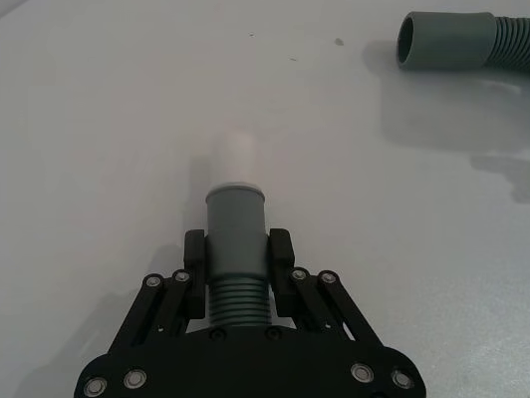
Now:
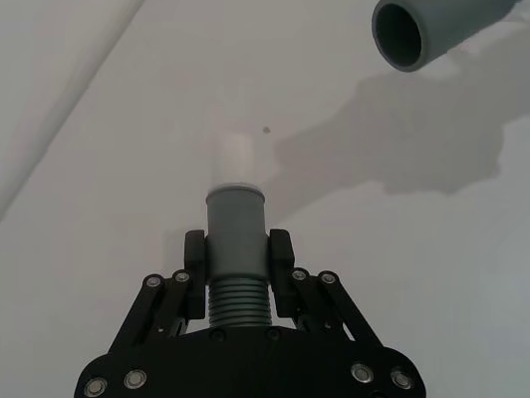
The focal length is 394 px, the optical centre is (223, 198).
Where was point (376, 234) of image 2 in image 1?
[451, 192]
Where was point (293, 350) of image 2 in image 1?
on the gripper
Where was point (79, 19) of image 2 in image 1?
out of view
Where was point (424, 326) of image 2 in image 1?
[487, 307]
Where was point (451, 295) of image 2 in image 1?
[525, 283]
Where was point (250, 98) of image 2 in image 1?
[339, 8]
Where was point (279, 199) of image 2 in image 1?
[348, 118]
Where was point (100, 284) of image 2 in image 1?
[98, 140]
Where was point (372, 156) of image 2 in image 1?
[464, 111]
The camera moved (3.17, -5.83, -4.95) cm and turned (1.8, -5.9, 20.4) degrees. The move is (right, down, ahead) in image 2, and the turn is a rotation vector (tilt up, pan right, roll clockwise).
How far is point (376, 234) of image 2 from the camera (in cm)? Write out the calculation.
Match in image 1: (451, 192)
Lens distortion: small
Without the rotation = (451, 192) rotated by (-1.8, 5.9, -20.4) degrees = (491, 113)
Disparity in y = 113 − 234 = -121 px
Pixels from centre = 113 − 198 = -85 px
Depth = (focal length × move down − pixels from centre × move ahead) ÷ disparity = (394 × (-5.83) − (-85) × (-4.95)) ÷ (-121) = (-2297.02 − 420.75) ÷ (-121) = -2717.77 ÷ (-121) = 22.5 cm
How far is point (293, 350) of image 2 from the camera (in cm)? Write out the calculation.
Match in image 1: it moves with the camera, so can't triangulate
Depth by eye ≈ 9.8 cm
